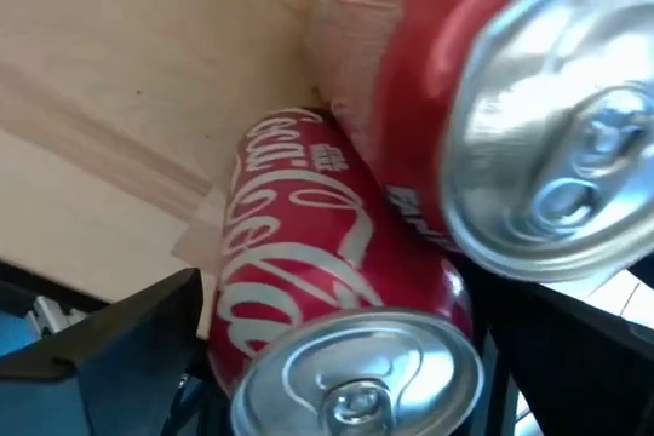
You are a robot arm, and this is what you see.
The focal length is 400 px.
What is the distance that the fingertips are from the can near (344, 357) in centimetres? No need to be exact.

3 centimeters

